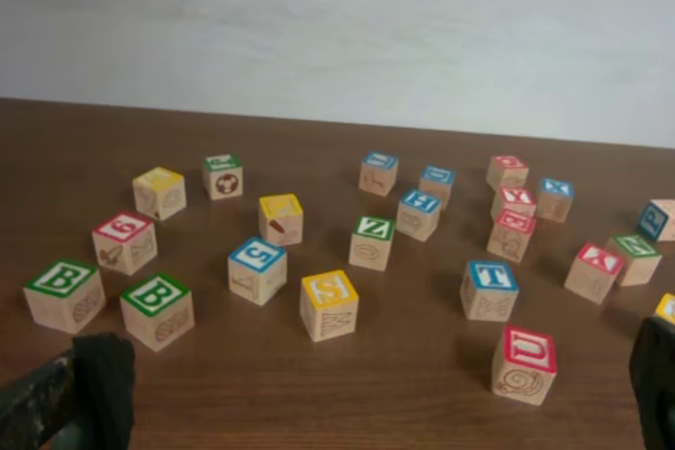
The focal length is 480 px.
Along the direction of approach, how far does the cube at (66, 301) lie ahead of the tips?
A: 23.5 cm
B: 15.0 cm
B
Would the gripper have to move left or right to meet the cube at (66, 301)?
A: right
B: left
B
